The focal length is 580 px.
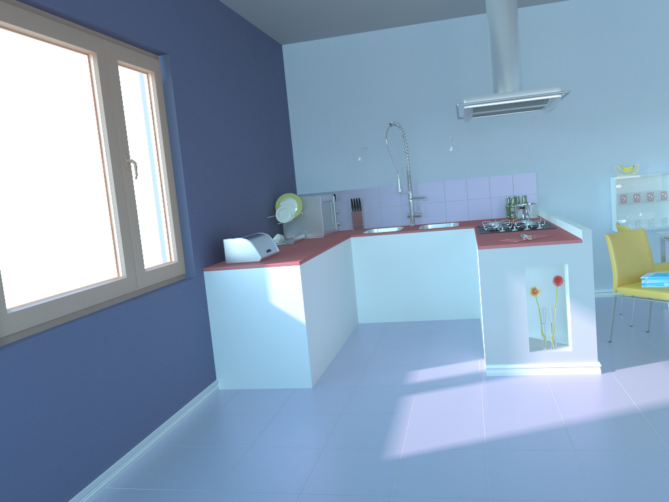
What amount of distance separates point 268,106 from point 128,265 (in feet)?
8.13

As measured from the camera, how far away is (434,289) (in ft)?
15.5

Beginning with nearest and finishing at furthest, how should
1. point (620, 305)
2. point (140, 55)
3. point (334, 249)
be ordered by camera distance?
point (140, 55), point (334, 249), point (620, 305)

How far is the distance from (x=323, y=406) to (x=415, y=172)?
2745 mm

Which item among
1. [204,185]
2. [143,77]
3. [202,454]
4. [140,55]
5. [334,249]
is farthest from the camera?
[334,249]

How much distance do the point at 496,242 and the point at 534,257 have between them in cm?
25

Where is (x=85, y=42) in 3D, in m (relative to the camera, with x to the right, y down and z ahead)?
(-1.11, -0.93, 2.58)

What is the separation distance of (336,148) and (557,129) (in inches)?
76.1

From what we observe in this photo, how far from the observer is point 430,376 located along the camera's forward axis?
3.42 metres

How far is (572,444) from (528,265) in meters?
1.08

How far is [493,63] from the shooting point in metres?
3.96

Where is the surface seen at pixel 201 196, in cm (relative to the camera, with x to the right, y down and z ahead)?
(-80, -33, 351)

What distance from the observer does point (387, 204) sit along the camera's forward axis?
5306 mm

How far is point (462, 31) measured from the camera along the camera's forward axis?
4990 mm

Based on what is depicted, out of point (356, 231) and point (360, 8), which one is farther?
point (356, 231)

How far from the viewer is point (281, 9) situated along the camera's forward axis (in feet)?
14.1

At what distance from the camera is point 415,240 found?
4.70 metres

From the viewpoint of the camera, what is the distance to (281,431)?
283 cm

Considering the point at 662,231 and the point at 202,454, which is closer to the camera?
the point at 202,454

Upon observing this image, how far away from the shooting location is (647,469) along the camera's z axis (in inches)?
85.3

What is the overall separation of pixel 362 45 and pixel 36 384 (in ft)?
13.4

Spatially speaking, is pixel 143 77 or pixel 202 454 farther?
pixel 143 77

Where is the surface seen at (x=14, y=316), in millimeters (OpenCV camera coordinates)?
(-1144, 233, 2073)
